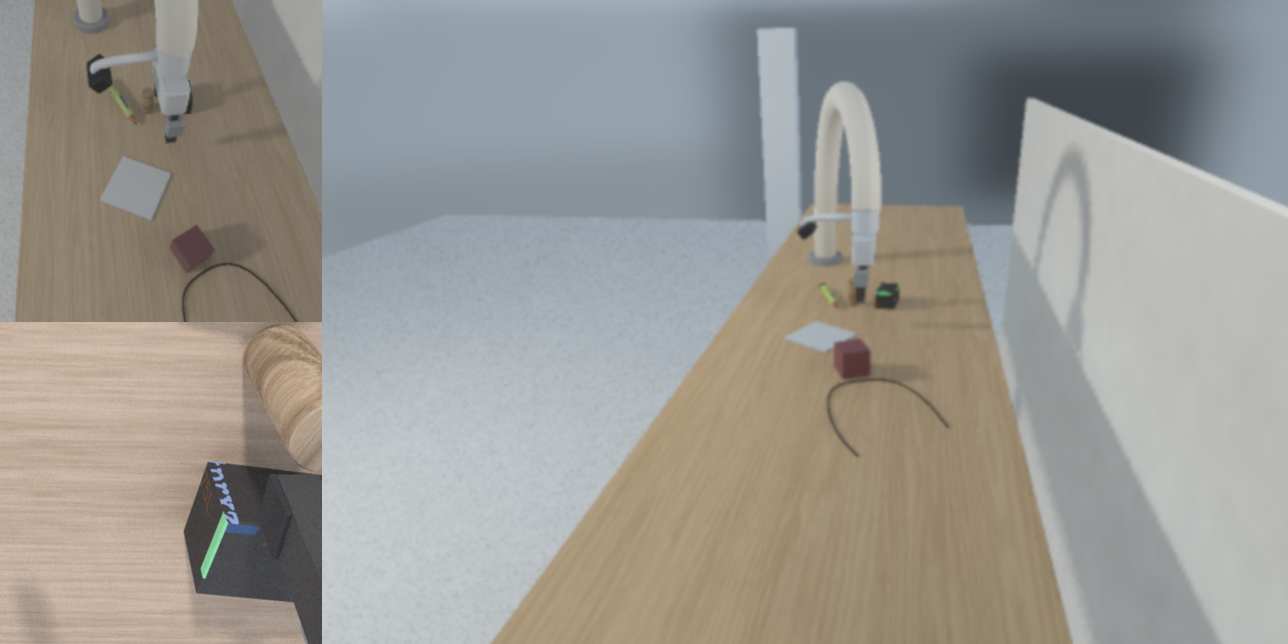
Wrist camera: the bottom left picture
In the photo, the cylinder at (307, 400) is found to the right of the gripper.
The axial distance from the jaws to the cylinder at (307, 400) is 0.6 centimetres.
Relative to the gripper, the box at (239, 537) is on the right.
